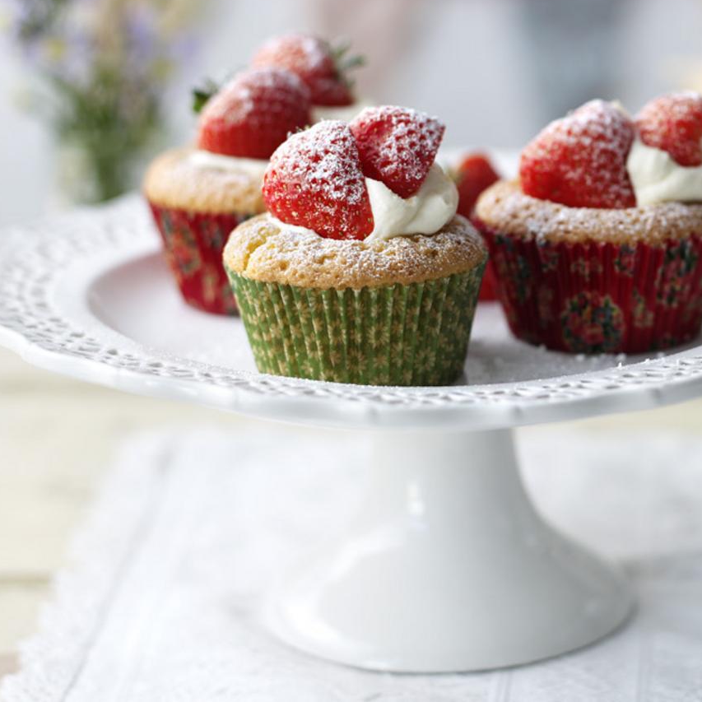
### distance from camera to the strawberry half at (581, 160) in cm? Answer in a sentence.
The camera sees the strawberry half at (581, 160) at a depth of 61.6 centimetres.

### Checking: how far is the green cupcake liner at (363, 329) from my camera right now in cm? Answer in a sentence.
The estimated depth of the green cupcake liner at (363, 329) from the camera is 59.0 centimetres.

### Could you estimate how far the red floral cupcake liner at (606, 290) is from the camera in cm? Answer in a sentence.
The image puts the red floral cupcake liner at (606, 290) at a depth of 62.8 centimetres.

